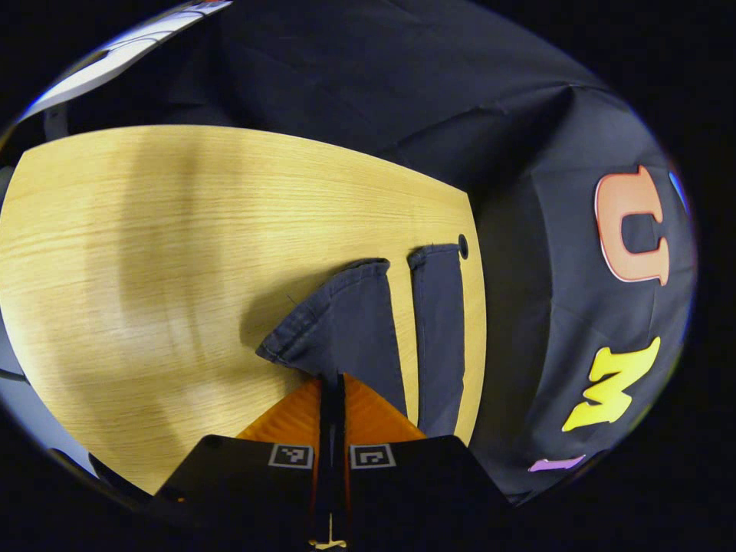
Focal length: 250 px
Q: Which one is deeper in the image, point (538, 303) or the tabletop near (156, 230)?
A: Point (538, 303) lies farther out.
Q: What distance is point (182, 326) from the camera at (mm)?
A: 99 millimeters from the camera.
Q: Give me the range from the camera to point (527, 408). (in mm)
A: Depth: 485 millimeters.
Q: How far away does point (340, 331) sit from the point where this was shot (mm)?
A: 175 millimeters or so.
Q: How far does the camera sit from point (526, 185) (mm)?
A: The camera is 445 millimeters from point (526, 185).
Q: distance from camera to point (367, 441) (mm)?
A: Approximately 73 millimeters.
Q: What depth does the camera see point (381, 242) at (mm)?
A: Depth: 241 millimeters.
